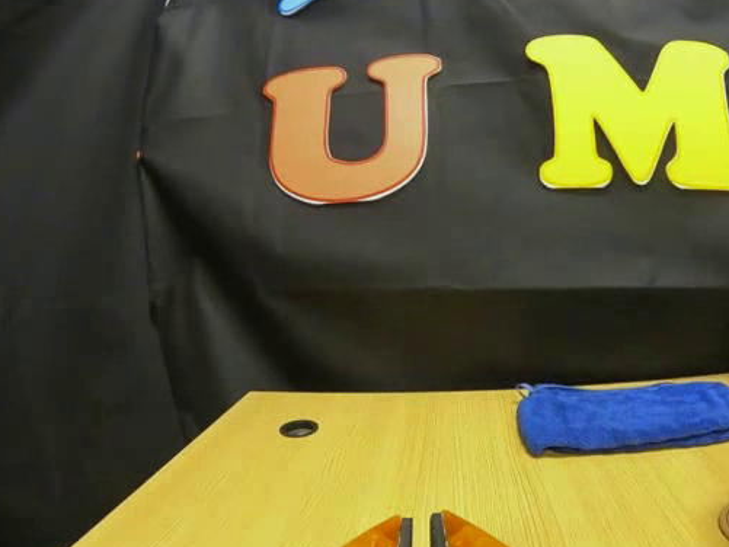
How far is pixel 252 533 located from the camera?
34.3 centimetres

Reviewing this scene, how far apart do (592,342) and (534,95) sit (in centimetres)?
44.1

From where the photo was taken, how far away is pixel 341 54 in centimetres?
74.4

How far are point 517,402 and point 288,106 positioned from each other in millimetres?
658

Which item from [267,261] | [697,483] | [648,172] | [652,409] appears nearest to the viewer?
[697,483]

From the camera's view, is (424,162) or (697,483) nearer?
(697,483)

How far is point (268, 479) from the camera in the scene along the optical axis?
0.447 meters

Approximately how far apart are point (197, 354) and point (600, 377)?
68.9 centimetres

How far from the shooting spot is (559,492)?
0.374 m

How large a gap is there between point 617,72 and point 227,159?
65.5cm

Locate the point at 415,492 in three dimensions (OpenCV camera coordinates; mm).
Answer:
(46, 243, 408)

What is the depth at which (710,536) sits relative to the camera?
0.813 feet

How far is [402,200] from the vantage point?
696 mm

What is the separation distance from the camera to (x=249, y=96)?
0.773m

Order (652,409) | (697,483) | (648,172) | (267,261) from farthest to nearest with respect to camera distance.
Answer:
(267,261), (648,172), (652,409), (697,483)

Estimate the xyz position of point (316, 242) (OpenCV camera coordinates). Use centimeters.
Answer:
(-7.5, -5.6, 72.5)

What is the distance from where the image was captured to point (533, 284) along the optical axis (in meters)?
0.636

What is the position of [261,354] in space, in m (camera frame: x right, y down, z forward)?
(-0.182, 0.155, 0.785)

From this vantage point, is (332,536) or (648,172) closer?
(332,536)

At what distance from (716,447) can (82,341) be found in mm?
924

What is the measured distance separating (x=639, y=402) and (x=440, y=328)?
0.315 meters

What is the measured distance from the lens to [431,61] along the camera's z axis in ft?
2.286

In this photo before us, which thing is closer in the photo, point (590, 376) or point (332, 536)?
point (332, 536)
